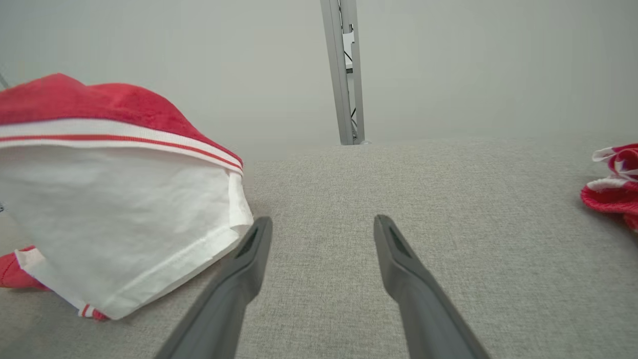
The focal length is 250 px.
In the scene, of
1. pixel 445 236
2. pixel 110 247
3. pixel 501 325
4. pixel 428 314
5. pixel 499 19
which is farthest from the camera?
pixel 499 19

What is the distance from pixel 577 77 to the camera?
520mm

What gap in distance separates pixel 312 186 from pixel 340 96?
41.2cm

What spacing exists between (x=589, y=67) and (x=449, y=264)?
2.108ft

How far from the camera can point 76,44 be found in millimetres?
651

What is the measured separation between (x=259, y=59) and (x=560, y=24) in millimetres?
619

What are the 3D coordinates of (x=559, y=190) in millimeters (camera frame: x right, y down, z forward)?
(216, 9, 220)

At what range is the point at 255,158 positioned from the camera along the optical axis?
0.39 meters

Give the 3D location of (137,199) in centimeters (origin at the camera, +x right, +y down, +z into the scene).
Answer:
(-12.0, 1.3, 16.5)

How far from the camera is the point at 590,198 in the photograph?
0.19 metres

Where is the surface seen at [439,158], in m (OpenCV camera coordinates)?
(0.145, -0.025, 0.307)

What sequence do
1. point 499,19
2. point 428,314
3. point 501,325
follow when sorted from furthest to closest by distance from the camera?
point 499,19
point 501,325
point 428,314

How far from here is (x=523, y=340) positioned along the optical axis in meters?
0.12

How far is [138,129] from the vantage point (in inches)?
6.57

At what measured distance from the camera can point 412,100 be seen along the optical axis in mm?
614

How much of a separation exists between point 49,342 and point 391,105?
66.8 centimetres

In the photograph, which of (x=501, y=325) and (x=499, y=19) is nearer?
(x=501, y=325)

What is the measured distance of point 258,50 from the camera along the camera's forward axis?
0.60 m

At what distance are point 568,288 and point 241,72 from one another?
0.68m

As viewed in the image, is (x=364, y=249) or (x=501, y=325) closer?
(x=501, y=325)

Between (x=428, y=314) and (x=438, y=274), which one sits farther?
(x=438, y=274)

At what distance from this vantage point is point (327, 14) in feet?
1.81

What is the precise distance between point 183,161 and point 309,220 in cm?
11.3
